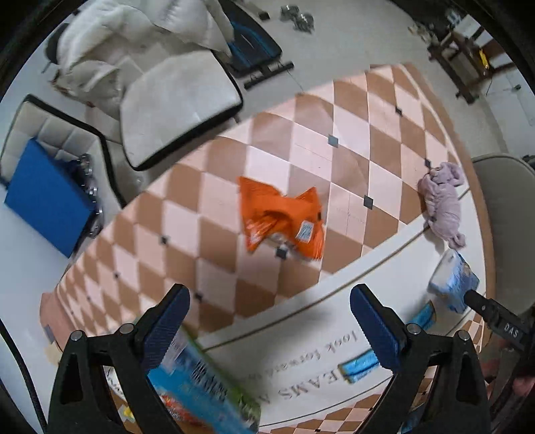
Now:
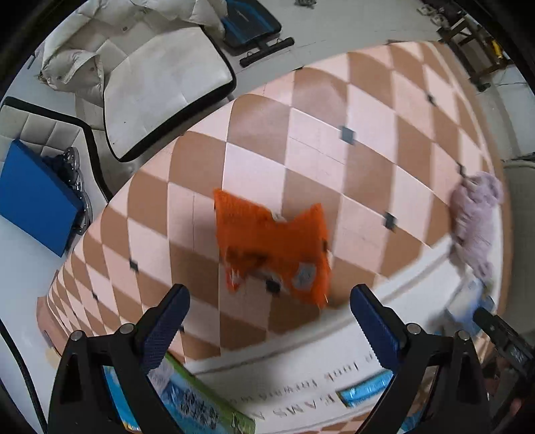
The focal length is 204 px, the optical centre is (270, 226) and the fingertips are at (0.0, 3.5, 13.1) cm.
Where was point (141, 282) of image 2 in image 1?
[168, 255]
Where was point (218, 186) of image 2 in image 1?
[242, 175]
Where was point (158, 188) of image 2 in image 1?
[194, 176]
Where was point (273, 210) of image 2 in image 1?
[282, 191]
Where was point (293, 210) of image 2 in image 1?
[296, 191]
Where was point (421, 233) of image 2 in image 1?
[397, 213]
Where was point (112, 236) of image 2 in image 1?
[147, 216]
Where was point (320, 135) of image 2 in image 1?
[314, 141]
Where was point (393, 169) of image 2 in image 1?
[369, 164]
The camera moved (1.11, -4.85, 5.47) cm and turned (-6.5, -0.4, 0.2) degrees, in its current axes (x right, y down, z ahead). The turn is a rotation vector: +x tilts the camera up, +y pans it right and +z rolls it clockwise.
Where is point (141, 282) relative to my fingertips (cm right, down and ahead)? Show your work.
In image 1: (168, 255)
Lens distortion: too large to triangulate
Depth ≈ 17.9 cm
Right of the camera ≈ -13.6 cm
Down from the camera ≈ 5.9 cm
Offset = (right, down, depth) − fingertips = (-13.6, 5.9, 17.9) − (0.0, 3.5, 13.1) = (-13.6, 2.4, 4.8) cm
Is that point where the fingertips would close? no
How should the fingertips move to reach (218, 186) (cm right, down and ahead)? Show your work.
In image 1: (242, 175)
Lens distortion: small
Without the rotation = (242, 175) rotated by (6.5, 0.4, -0.2) degrees = (242, 150)
Shift in y = 150 − 186 = -36 px
Pixels from centre = 150 − 226 = -76 px
Depth = (focal length × move down − pixels from centre × move ahead) ÷ shift = (204 × (-4.85) − (-76) × 5.47) ÷ (-36) = (-989.4 − (-415.72)) ÷ (-36) = -573.68 ÷ (-36) = 15.9 cm
Right of the camera ≈ -4.2 cm
Down from the camera ≈ -3.2 cm
Offset = (right, down, depth) − fingertips = (-4.2, -3.2, 15.9) − (0.0, 3.5, 13.1) = (-4.2, -6.7, 2.8) cm
Is that point where the fingertips would close? no
